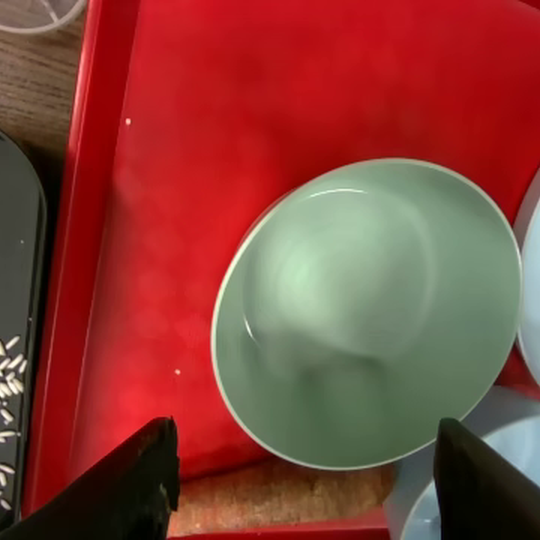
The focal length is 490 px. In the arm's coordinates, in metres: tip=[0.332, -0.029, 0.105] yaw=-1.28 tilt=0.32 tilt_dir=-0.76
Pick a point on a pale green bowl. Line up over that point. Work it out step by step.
Pale green bowl: pixel (366, 315)
Going straight down, the gripper lands at: (235, 286)
Offset right in the image ≈ 0.061 m
Offset up in the image ≈ -0.023 m
Image right, in the arm's axes = (cos(yaw), sin(yaw)) = (cos(-1.28), sin(-1.28)) = (0.287, -0.958)
Image up, in the arm's axes = (-sin(yaw), cos(yaw)) = (0.958, 0.287)
Move = offset right · image right + offset up · image up = 0.061 · (0.287, -0.958) + (-0.023) · (0.958, 0.287) = (-0.005, -0.065) m
Target = tip + move = (0.332, -0.029) + (-0.005, -0.065) = (0.327, -0.094) m
Distance to move = √((-0.005)² + (-0.065)²) = 0.065 m
Lined up already (within 0.02 m)? 0.065 ≥ 0.02, so no
